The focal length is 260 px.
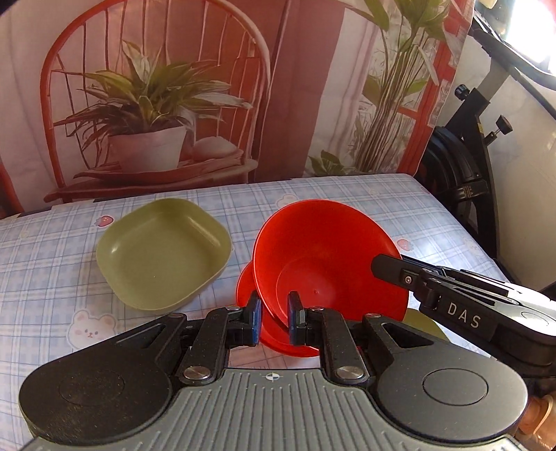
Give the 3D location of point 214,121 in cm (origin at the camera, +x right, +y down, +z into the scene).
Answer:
(-10.0, -19.0, 40.3)

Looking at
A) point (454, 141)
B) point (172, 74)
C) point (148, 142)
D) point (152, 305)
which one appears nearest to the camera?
point (152, 305)

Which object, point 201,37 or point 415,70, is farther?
point 415,70

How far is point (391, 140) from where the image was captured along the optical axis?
54.6 centimetres

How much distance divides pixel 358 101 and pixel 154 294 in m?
0.481

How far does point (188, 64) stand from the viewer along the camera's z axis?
30.8cm

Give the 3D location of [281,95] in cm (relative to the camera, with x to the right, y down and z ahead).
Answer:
(1.3, -23.8, 40.2)

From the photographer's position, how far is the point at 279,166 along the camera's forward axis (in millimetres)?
519

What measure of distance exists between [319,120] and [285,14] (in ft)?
0.730

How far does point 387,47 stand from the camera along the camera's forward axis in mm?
362

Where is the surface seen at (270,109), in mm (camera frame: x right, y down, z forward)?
(-6, -217, 417)

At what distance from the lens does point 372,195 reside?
1.383 ft

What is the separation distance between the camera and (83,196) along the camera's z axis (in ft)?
1.305

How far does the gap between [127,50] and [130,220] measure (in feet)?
0.803

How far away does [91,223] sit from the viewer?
298 mm

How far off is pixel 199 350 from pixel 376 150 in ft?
1.981

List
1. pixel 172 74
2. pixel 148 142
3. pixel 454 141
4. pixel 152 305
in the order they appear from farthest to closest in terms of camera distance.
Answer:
1. pixel 454 141
2. pixel 148 142
3. pixel 172 74
4. pixel 152 305

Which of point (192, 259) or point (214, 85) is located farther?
point (214, 85)

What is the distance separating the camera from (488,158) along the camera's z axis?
1.678 ft

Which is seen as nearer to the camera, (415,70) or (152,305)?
(152,305)

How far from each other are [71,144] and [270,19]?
1.219 feet

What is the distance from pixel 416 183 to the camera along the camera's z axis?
0.490 meters

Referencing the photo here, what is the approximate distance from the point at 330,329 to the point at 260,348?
161mm
